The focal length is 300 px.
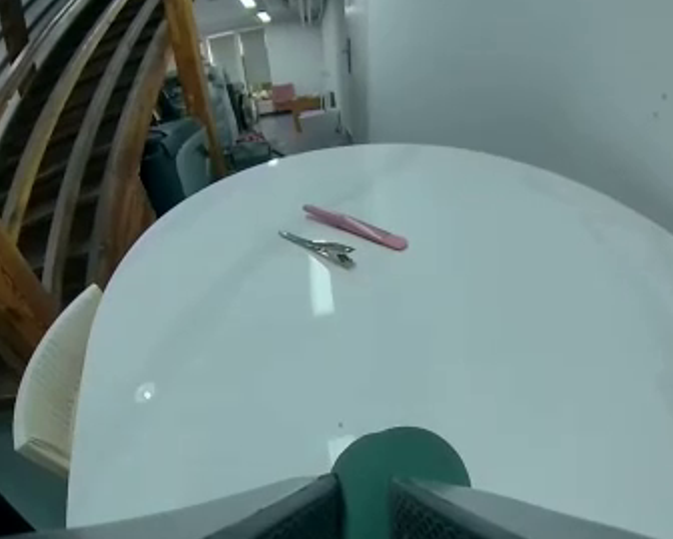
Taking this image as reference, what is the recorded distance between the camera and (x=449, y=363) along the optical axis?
144 mm

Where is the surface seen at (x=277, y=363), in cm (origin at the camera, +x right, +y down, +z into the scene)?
(-3.3, 5.0, 15.8)

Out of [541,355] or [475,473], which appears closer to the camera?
[475,473]

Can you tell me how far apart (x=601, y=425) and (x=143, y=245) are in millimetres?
399

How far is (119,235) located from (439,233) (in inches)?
57.88

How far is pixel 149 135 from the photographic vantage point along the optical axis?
1.568 metres

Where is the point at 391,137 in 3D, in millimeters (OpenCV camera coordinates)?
(301, -765, 1704)

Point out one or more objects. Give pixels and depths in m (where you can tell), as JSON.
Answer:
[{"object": "pink strip", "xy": [357, 229], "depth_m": 0.255}, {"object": "small metal clip", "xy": [319, 247], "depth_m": 0.244}, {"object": "flat green disc", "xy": [405, 463]}]

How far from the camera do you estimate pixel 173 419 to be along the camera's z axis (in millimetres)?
136

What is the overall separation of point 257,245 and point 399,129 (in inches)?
58.92

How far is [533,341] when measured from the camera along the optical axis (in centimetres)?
14.7

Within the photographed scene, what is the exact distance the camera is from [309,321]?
182 millimetres

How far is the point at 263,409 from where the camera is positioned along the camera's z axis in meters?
0.136

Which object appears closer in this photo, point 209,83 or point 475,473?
point 475,473

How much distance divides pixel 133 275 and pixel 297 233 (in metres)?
0.154

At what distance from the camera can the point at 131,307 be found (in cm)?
21.7

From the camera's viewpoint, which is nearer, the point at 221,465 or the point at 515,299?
the point at 221,465

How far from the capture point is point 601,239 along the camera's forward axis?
0.747ft
